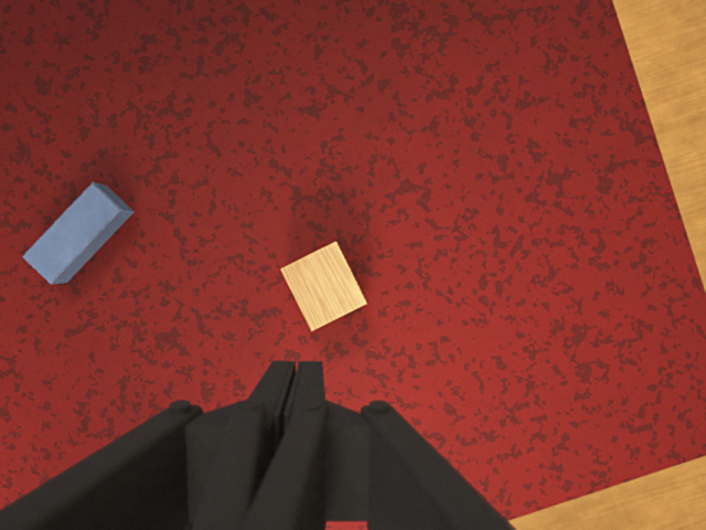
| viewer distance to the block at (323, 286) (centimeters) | 34.4 |
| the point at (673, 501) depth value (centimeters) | 116.9 |
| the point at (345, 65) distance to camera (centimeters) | 37.3 |
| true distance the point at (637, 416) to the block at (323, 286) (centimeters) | 28.6 |
